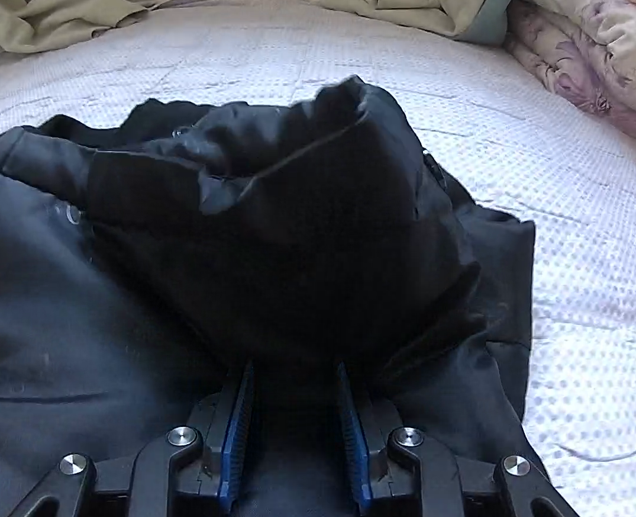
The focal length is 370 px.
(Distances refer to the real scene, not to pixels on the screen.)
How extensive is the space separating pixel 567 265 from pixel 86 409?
0.775 feet

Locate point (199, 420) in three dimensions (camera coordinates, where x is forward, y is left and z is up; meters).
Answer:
(0.081, 0.029, -0.040)

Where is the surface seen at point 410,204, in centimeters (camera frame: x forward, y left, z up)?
(9.6, -2.5, 1.5)

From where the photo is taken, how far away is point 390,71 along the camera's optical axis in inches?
13.38

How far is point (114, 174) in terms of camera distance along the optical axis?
113 mm

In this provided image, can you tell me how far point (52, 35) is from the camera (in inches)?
18.77

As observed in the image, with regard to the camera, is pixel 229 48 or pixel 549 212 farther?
pixel 229 48

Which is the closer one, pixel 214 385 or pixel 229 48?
pixel 214 385

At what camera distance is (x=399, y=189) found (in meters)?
0.093

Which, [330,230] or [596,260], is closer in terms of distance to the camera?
[330,230]

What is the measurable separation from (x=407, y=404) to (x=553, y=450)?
0.075 meters

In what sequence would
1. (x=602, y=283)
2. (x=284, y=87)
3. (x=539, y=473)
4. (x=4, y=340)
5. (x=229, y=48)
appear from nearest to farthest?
1. (x=539, y=473)
2. (x=4, y=340)
3. (x=602, y=283)
4. (x=284, y=87)
5. (x=229, y=48)

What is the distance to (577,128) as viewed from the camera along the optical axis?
313 mm

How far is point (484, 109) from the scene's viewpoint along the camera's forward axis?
29.6 cm

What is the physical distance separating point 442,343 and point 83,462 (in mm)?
109

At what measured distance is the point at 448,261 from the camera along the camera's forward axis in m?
0.111

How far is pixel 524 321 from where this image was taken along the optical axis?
0.130 metres

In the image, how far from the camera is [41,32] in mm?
488

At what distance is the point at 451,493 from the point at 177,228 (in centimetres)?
10.3

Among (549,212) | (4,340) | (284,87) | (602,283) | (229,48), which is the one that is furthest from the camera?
(229,48)

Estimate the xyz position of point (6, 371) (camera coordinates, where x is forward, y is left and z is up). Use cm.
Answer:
(8.8, 10.7, -3.8)

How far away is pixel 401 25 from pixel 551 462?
62.3cm

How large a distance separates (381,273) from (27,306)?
12.2 cm
